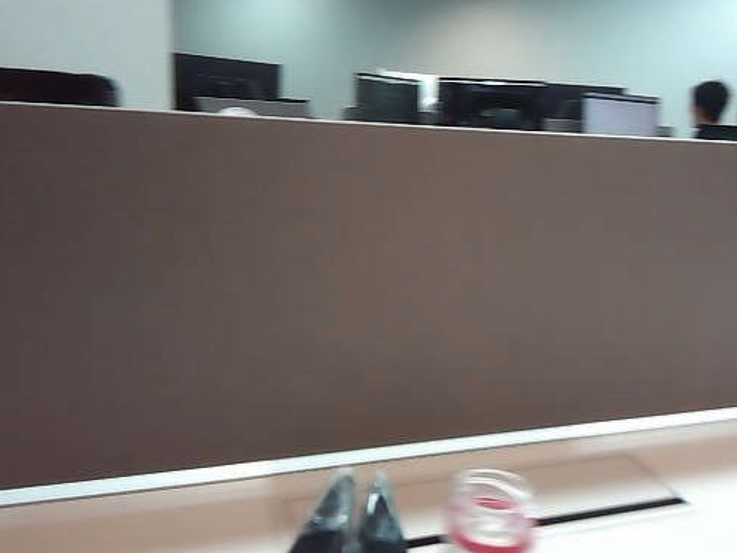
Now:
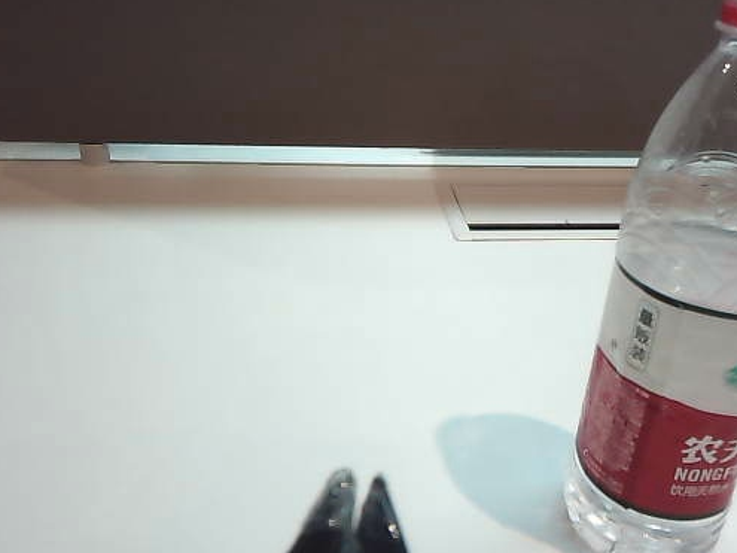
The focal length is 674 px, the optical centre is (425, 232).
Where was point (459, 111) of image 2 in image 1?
[287, 421]
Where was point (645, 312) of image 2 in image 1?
out of view
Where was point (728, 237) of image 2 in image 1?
out of view
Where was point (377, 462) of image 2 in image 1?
out of view
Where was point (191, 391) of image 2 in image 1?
out of view
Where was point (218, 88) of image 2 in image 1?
[30, 430]
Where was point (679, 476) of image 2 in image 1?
out of view
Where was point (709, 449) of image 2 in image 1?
out of view
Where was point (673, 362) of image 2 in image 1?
out of view
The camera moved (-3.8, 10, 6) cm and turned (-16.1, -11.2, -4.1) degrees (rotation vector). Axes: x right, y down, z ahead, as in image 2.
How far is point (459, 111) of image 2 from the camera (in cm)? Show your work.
Same point in image 1: (287, 421)
Lens distortion: small
Corrected for the turn = (287, 421) rotated by (16.1, 11.2, 4.1) degrees = (418, 220)
Shift in y = 220 - 111 = 109 px
Pixels from centre = 220 - 232 = -12 px
Depth = (focal length * move down - pixels from centre * move ahead) / shift = (674 * 10 - (-12) * 6) / 109 = (6740 - (-72)) / 109 = 6812 / 109 = 62.5 cm
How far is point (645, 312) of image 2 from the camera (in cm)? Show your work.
Same point in image 1: out of view, so can't triangulate
Depth ~ 22.7 cm
